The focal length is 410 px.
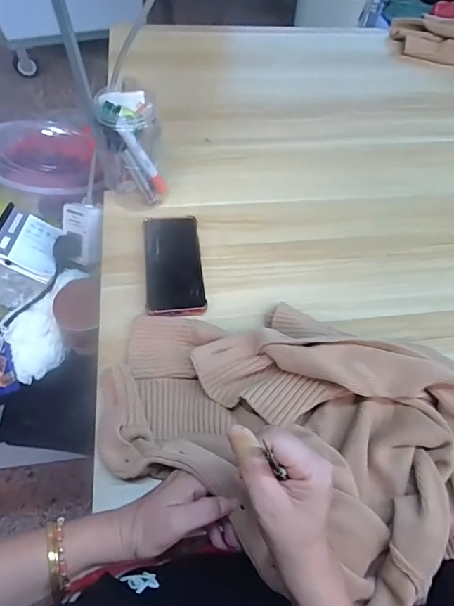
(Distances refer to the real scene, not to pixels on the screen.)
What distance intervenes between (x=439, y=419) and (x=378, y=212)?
362 mm

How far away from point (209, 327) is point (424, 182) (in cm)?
48.4

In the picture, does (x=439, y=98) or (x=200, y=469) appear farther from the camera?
(x=439, y=98)

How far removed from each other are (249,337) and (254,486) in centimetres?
19.9

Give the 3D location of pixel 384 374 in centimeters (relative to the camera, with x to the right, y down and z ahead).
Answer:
(16.4, 7.4, 43.2)

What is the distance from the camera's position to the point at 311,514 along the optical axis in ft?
0.989

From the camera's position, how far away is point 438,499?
1.335 feet

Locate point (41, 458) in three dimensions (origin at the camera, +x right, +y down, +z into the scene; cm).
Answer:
(-27.0, 22.7, 60.5)

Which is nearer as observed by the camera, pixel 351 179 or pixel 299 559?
pixel 299 559

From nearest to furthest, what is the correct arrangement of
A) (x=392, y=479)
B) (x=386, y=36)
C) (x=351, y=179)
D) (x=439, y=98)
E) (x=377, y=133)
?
(x=392, y=479) → (x=351, y=179) → (x=377, y=133) → (x=439, y=98) → (x=386, y=36)

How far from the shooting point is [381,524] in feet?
1.319

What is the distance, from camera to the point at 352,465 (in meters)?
0.423

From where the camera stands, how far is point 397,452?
1.422 ft

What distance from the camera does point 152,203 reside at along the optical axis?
0.630m

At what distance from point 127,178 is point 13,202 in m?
0.212

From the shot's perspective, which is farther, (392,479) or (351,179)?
(351,179)

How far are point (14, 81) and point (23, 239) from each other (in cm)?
165.4

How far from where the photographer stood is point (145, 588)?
16.91 inches

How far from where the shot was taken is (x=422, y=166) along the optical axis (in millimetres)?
738

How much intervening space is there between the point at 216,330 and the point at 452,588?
37.6cm

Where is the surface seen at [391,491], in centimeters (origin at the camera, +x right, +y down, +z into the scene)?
(16.7, 19.1, 42.1)

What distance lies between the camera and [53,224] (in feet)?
2.343

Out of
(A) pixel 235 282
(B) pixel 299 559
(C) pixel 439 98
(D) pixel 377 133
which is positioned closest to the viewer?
(B) pixel 299 559
